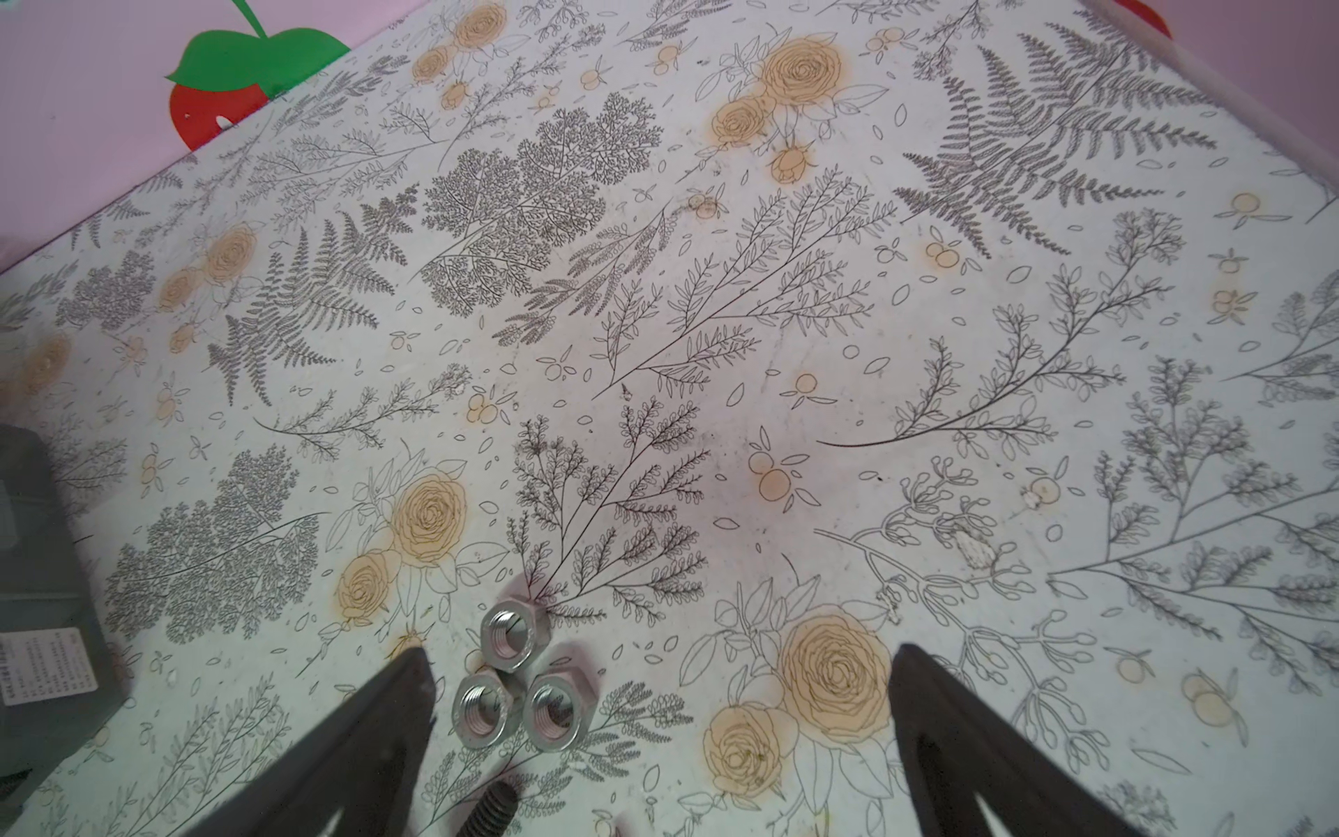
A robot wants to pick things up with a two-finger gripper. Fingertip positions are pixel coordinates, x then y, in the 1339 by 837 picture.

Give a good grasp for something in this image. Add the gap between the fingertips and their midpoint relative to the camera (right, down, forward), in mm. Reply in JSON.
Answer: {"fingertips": [[558, 802], [573, 623]], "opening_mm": 57, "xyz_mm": [-37, 107, 181]}

